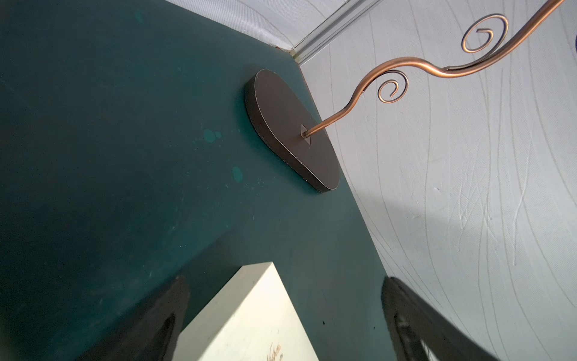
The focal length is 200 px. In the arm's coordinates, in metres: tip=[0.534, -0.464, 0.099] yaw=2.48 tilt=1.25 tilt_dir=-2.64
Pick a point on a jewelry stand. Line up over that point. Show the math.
Jewelry stand: at (290, 131)
Where the gripper would land: (199, 299)
Offset right in the picture ≈ 0.072 m
Offset up in the picture ≈ 0.189 m
Picture right, in the arm's axes = (cos(yaw), sin(yaw)) = (cos(2.48), sin(2.48)) = (-0.789, 0.614)
Picture up, in the arm's axes = (-sin(yaw), cos(yaw)) = (-0.614, -0.789)
Move = offset right × picture right + offset up × picture up = 0.072 × (-0.789, 0.614) + 0.189 × (-0.614, -0.789) = (-0.173, -0.105) m
New position = tip + move = (0.534, -0.464) + (-0.173, -0.105) = (0.361, -0.569) m
Distance to move = √((-0.173)² + (-0.105)²) = 0.202 m
Lined up before moving (within 0.02 m)? 0.202 ≥ 0.02, so no
